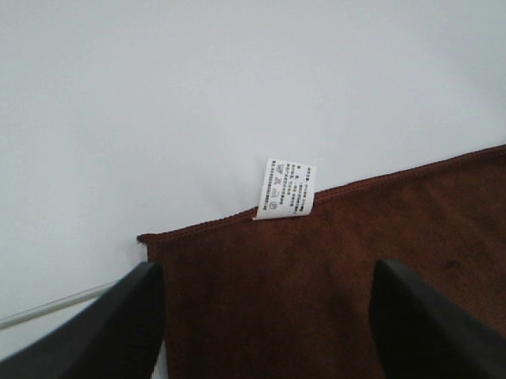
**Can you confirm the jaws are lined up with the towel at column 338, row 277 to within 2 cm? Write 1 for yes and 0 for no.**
0

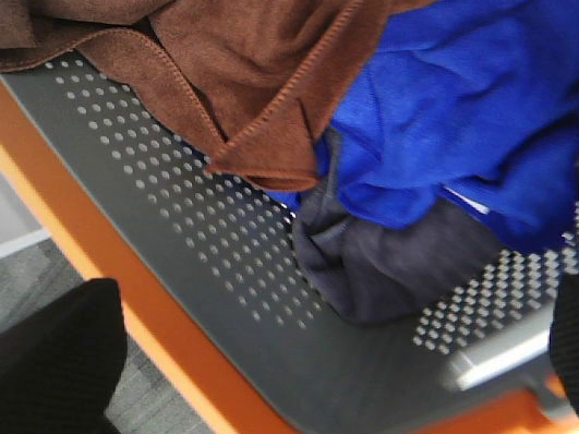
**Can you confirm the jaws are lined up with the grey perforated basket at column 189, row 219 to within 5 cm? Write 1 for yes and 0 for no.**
0

